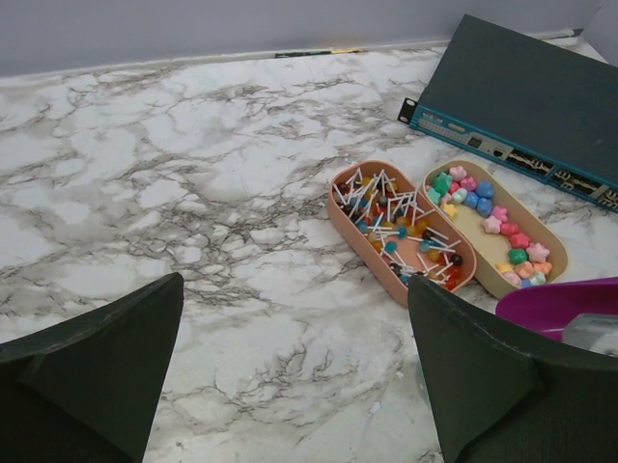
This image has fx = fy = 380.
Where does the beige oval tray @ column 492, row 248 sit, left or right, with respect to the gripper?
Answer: Pretty sure it's right.
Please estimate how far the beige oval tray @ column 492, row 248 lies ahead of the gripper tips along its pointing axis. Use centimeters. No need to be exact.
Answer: Around 21 centimeters forward.
